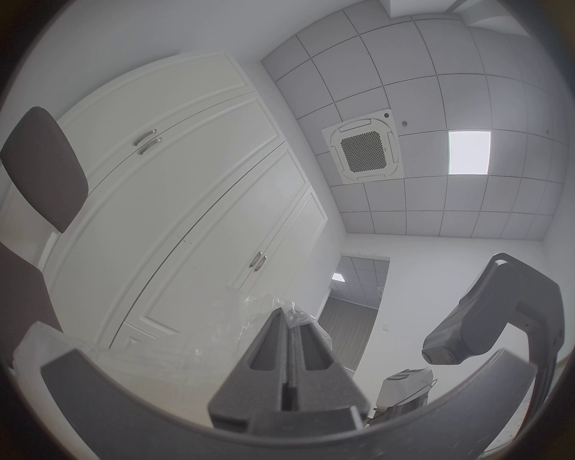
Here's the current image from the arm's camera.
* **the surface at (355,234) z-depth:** 3090 mm
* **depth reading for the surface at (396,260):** 2234 mm
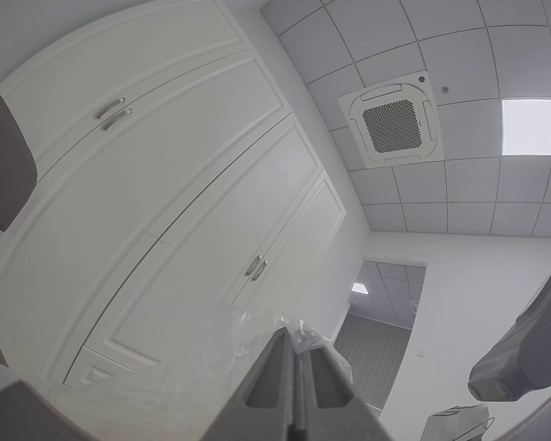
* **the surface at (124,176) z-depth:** 541 mm
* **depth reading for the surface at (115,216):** 526 mm
